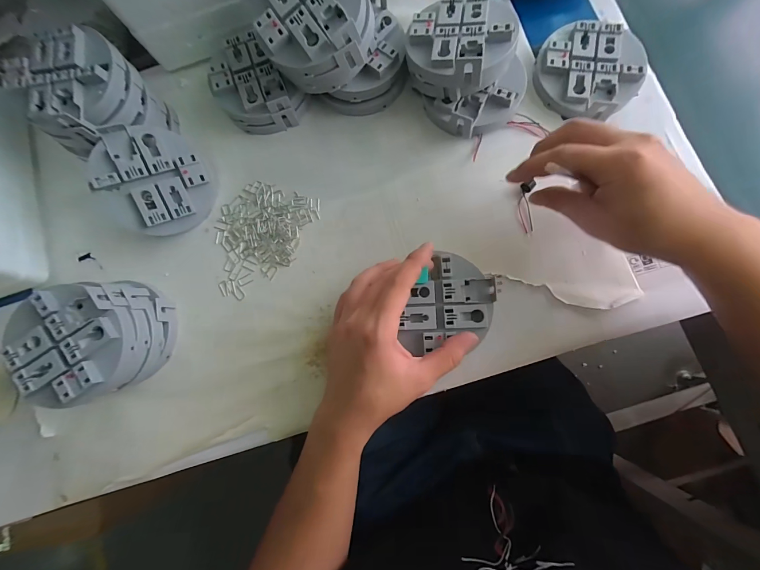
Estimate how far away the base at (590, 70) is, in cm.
34.0
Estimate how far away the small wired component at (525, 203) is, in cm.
33.3
